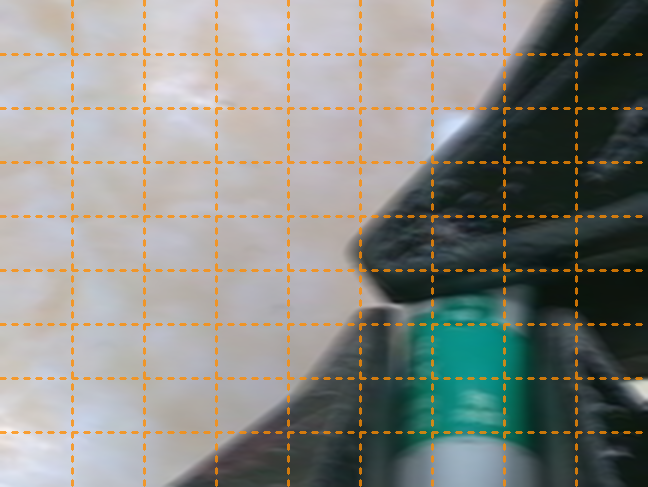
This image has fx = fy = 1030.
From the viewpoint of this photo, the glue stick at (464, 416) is 12.9 centimeters away.
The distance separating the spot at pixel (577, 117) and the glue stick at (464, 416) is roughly 4.5 centimeters.
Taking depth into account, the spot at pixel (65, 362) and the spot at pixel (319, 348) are 8.2 centimeters apart.
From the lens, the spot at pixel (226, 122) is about 37.6 centimeters away.
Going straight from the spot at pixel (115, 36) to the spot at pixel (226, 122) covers 4.8 centimeters.
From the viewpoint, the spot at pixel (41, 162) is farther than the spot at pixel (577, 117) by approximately 21.1 centimeters.
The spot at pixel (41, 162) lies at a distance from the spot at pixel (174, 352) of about 7.5 centimeters.
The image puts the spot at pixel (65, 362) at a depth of 33.7 centimeters.
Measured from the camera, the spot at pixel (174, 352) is 34.8 centimeters away.
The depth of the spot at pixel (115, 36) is 37.2 centimeters.
